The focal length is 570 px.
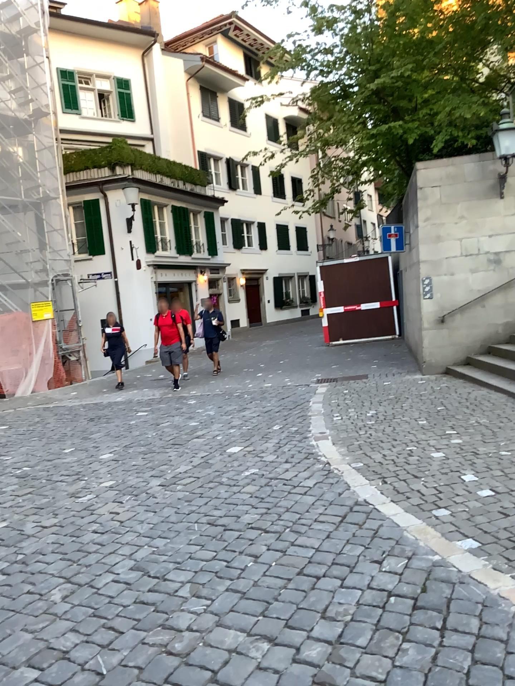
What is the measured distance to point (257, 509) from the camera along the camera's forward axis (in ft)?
12.9

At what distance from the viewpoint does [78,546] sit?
352 cm

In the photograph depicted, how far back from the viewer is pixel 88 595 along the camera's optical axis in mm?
2904

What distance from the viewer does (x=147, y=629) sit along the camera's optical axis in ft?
8.36

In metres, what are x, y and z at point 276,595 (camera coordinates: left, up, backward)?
(-0.10, -1.25, -2.75)

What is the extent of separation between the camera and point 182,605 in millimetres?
2727

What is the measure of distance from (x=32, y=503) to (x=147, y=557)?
61.6 inches

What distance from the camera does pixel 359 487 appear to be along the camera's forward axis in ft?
13.7

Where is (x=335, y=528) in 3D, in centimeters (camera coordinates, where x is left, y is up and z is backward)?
(-49, -118, -350)

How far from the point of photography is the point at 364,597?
2.65 meters

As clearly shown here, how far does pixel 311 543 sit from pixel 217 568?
1.88 ft

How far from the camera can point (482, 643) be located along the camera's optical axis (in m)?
2.26

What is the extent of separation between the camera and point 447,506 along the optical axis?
12.0 feet

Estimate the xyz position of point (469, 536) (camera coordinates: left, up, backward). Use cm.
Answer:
(-120, -113, -320)
